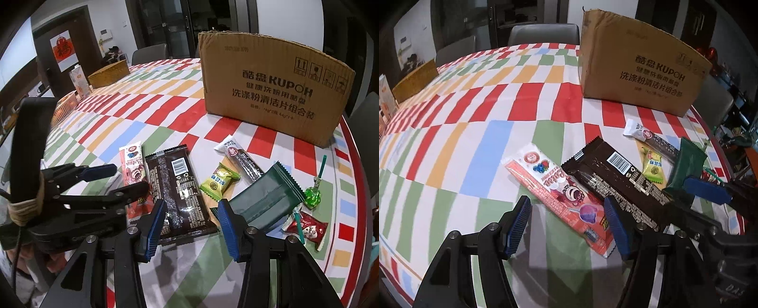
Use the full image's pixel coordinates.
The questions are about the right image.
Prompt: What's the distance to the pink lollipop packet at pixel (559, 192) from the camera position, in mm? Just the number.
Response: 123

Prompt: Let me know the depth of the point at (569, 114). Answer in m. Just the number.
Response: 0.201

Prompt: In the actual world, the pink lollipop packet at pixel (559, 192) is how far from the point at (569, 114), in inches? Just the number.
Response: 4.8

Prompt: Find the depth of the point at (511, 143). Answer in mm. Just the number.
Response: 166

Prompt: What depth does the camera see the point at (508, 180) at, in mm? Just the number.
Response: 139

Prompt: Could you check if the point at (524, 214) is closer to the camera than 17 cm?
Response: yes

